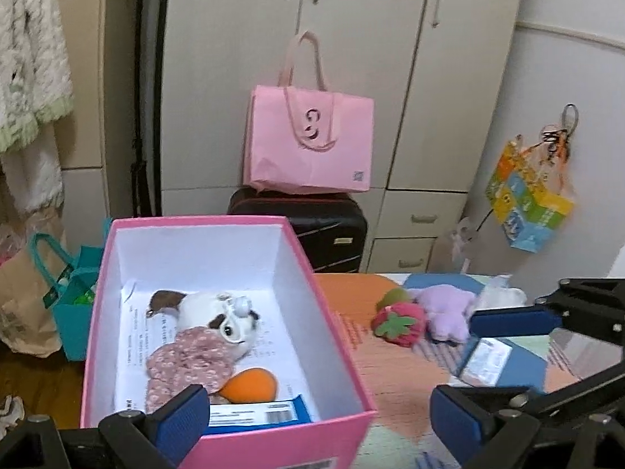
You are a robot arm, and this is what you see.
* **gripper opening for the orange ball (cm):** 3.2
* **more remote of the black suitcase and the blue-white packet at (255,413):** black suitcase
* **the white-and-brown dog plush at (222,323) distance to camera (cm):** 39.4
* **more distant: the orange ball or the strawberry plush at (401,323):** strawberry plush
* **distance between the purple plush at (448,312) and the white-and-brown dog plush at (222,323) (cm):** 29.6
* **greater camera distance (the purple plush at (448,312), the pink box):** purple plush
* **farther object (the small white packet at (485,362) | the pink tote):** pink tote
